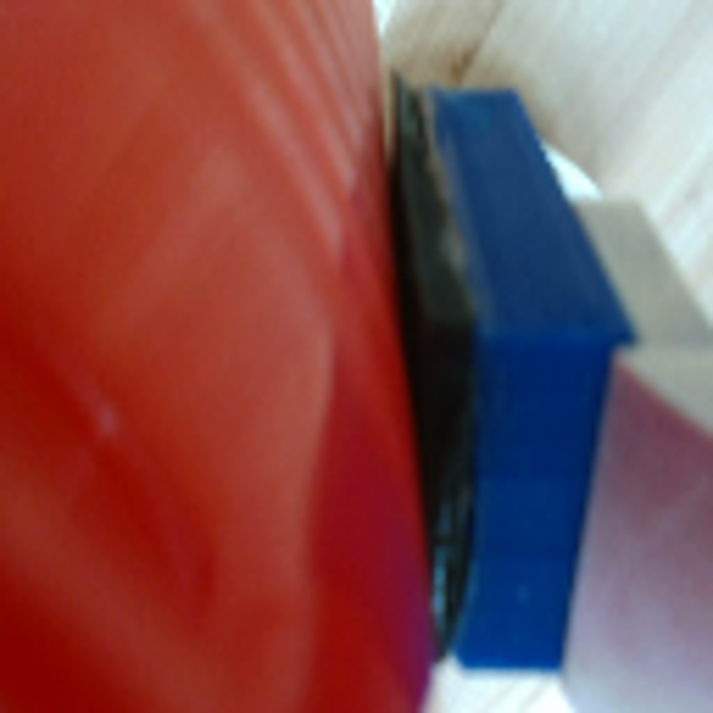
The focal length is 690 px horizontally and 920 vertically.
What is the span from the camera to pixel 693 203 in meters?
0.301

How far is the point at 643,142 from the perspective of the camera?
11.37 inches

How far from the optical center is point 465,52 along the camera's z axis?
27.1cm

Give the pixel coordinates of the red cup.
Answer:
(197, 364)

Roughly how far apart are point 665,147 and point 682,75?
23mm

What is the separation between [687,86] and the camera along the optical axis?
0.279 metres

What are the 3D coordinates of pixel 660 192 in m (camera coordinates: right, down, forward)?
(0.130, -0.052, 0.299)

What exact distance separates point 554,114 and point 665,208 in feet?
0.206

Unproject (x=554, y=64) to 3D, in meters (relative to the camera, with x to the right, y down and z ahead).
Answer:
(0.078, -0.086, 0.274)

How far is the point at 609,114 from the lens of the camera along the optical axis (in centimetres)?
28.3

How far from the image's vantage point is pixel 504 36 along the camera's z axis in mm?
269

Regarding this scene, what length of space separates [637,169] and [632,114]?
0.064ft

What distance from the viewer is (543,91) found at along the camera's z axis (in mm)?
279

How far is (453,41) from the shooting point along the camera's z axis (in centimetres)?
27.0
